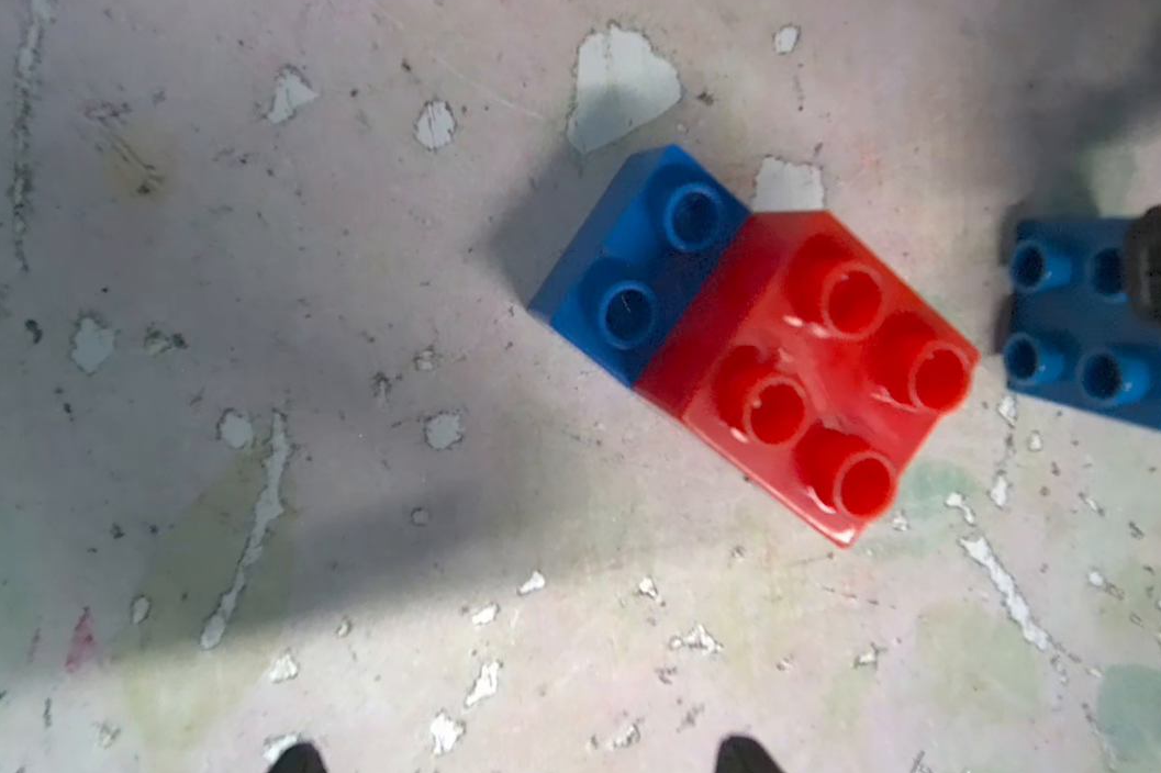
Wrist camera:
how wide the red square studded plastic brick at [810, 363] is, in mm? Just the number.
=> 35
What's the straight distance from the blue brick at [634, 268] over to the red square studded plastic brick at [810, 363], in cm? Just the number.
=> 3
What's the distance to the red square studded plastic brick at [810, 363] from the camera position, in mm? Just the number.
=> 95
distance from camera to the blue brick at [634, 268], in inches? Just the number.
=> 4
